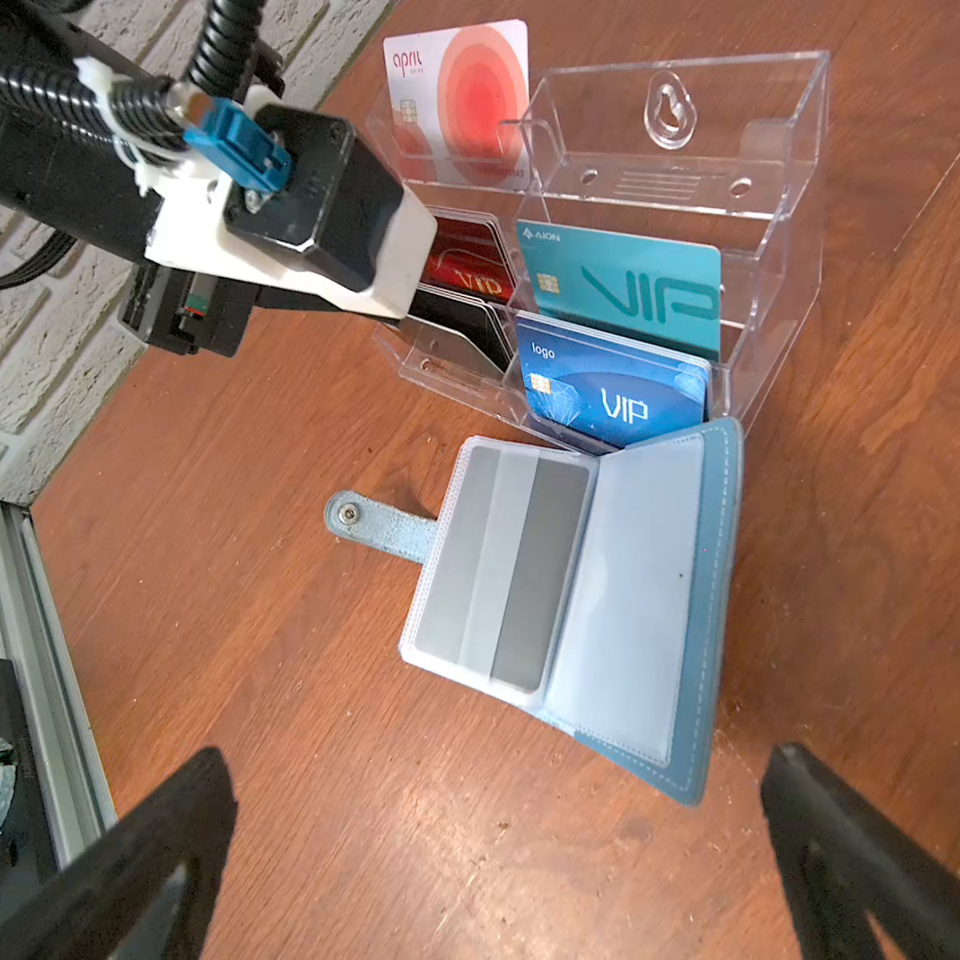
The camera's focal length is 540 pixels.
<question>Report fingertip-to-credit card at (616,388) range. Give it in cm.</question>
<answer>15.2</answer>
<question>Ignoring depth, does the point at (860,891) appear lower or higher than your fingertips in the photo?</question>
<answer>lower</answer>
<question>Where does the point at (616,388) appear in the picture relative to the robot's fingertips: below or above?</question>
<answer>above</answer>
